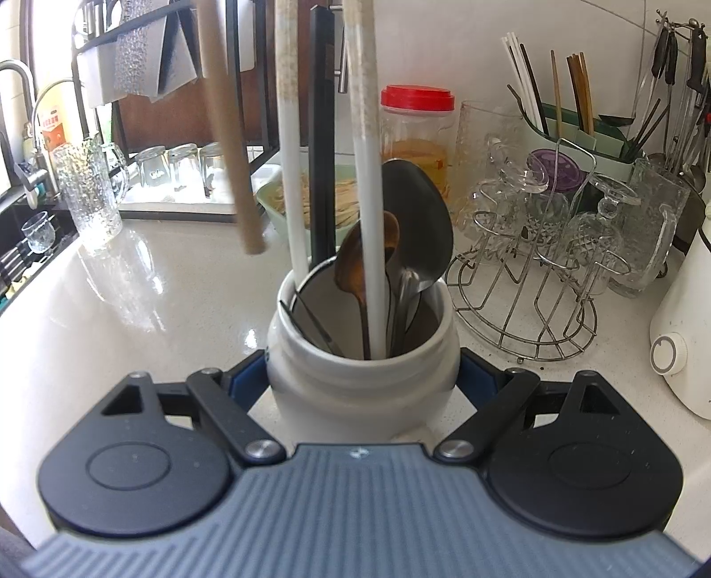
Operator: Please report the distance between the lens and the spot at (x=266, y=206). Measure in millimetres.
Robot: It's roughly 310 millimetres from the lens.
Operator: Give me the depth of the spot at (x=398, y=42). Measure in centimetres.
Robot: Depth: 36.5 centimetres.
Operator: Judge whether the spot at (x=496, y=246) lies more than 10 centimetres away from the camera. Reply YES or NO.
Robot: YES.
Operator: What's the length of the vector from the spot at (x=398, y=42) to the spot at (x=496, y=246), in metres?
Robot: Estimated: 0.304 metres.
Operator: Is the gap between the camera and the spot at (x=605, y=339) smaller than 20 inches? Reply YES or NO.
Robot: YES.
